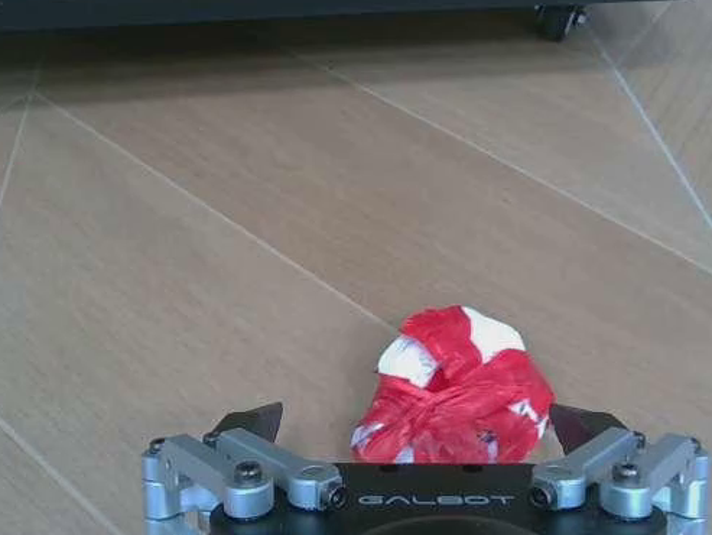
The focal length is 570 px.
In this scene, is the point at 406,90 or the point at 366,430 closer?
the point at 366,430

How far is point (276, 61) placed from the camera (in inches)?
15.80

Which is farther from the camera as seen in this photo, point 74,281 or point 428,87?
point 428,87

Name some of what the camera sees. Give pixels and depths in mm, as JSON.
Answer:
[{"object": "red-and-white crumpled wrapper", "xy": [454, 394], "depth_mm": 223}]

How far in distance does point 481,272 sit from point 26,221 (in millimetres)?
246

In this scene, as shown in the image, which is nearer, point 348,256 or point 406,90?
point 348,256

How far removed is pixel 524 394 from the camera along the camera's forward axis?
228mm

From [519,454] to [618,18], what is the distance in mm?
390

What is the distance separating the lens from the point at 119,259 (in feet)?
0.986

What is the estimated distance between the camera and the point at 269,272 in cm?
29.9

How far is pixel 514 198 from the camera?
33.3cm

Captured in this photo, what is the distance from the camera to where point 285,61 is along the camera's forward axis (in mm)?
402

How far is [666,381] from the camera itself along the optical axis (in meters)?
0.267

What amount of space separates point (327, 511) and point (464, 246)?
21.3cm

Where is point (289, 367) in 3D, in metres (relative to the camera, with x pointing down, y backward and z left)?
(0.047, -0.267, 0.031)

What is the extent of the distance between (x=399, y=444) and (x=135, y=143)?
0.246 m

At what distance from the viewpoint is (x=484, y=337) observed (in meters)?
0.244

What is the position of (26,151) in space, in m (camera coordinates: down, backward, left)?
(-0.068, -0.344, 0.193)
